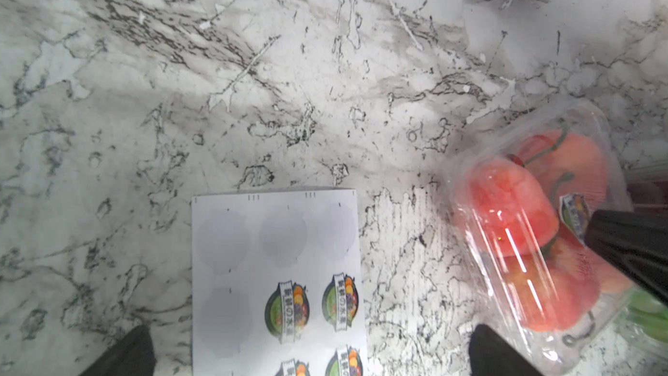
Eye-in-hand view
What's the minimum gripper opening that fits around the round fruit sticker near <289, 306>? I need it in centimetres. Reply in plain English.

Looks like 1.9cm.

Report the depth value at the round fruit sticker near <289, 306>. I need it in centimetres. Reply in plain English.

Roughly 13.5cm from the viewpoint.

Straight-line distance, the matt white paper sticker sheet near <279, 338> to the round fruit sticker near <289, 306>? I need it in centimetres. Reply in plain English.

My estimate is 1.2cm.

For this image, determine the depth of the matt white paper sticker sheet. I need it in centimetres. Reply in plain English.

It's 13.2cm away.

